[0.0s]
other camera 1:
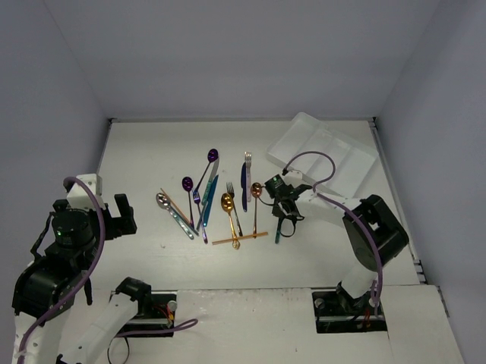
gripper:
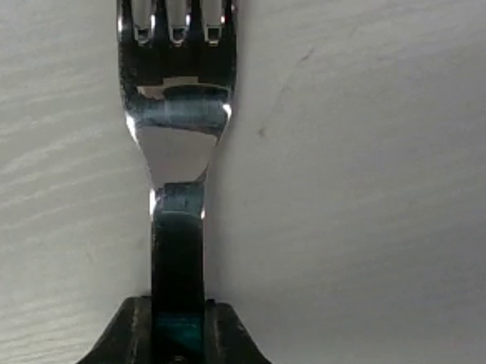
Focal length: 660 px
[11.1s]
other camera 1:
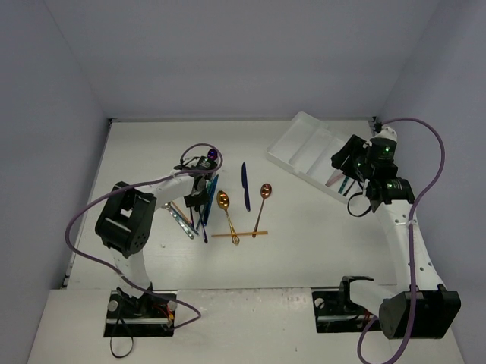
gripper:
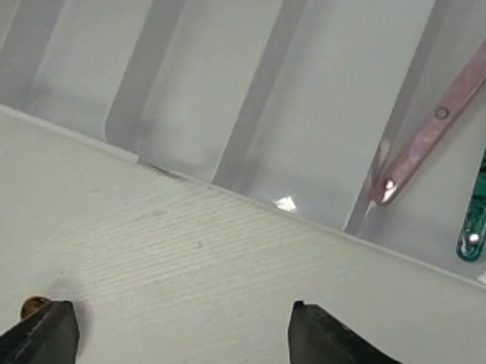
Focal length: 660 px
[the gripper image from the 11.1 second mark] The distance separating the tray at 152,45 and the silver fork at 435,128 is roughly 18.7 centimeters.
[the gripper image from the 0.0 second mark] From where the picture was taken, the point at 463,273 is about 15.0 centimeters away.
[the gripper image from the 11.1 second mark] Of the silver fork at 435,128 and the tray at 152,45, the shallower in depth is the silver fork.
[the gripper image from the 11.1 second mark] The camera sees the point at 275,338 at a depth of 37.8 centimeters.
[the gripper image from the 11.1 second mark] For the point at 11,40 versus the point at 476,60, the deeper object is the point at 11,40.
